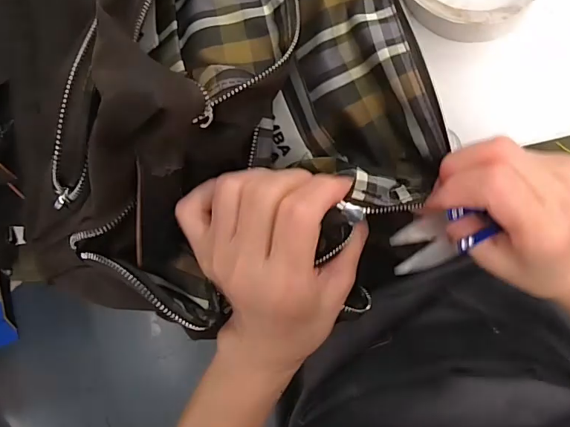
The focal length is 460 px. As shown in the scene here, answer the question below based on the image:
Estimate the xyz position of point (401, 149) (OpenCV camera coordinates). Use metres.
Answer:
(0.066, -0.036, 0.250)

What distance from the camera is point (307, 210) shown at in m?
0.20

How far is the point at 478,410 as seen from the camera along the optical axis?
0.891 feet

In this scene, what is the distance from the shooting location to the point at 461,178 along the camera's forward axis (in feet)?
0.64

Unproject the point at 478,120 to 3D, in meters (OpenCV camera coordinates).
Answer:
(0.120, -0.057, 0.263)

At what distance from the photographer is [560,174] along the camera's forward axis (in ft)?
0.63

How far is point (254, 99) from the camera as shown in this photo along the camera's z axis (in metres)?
0.22

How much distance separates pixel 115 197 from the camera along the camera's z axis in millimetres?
214

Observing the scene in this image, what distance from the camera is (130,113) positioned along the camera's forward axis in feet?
0.56

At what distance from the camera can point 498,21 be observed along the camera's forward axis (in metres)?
0.22

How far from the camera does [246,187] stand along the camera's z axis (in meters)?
0.20
